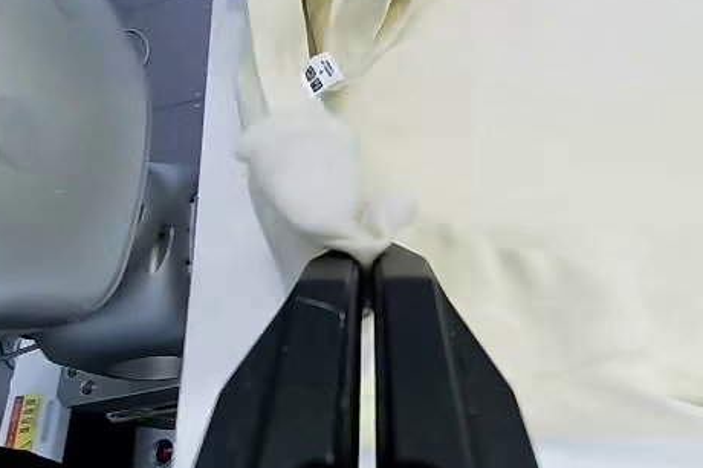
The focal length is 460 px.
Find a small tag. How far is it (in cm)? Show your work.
Position in the image: (323, 77)
Endpoints: (312, 57), (329, 91)
Span in the image = √((329 − 312)² + (91 − 57)²) = 38 px
Physical span ≈ 1.5 cm
Distance from the camera = focal length × physical span / span in the image = 460 × 1.5 / 38 = 18.2 cm
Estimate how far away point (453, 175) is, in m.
0.20
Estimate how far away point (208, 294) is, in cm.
21.2
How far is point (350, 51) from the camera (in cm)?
22.4
